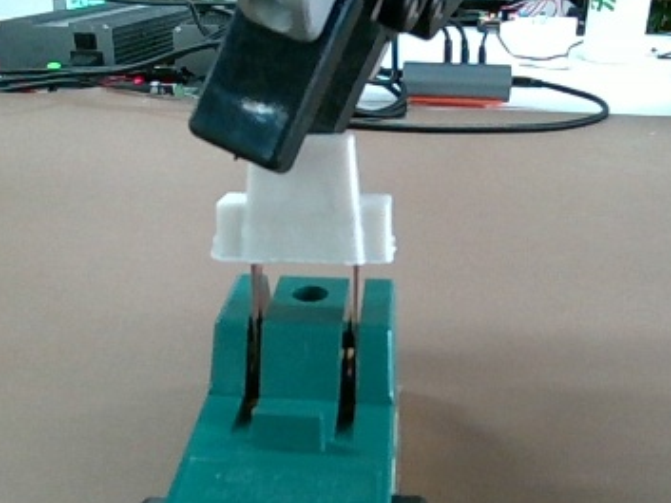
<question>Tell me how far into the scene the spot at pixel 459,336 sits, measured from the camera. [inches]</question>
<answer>The camera is 10.3 in from the spot at pixel 459,336.</answer>
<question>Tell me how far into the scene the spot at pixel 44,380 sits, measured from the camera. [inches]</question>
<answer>The camera is 9.2 in from the spot at pixel 44,380.</answer>
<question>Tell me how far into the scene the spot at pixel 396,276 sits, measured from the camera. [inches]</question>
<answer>The camera is 12.1 in from the spot at pixel 396,276.</answer>
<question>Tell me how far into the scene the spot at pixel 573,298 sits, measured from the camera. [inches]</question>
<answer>The camera is 11.4 in from the spot at pixel 573,298.</answer>
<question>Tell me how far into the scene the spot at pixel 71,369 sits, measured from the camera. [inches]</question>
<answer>The camera is 9.5 in from the spot at pixel 71,369.</answer>
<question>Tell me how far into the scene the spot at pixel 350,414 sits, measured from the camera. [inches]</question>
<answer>The camera is 6.5 in from the spot at pixel 350,414.</answer>
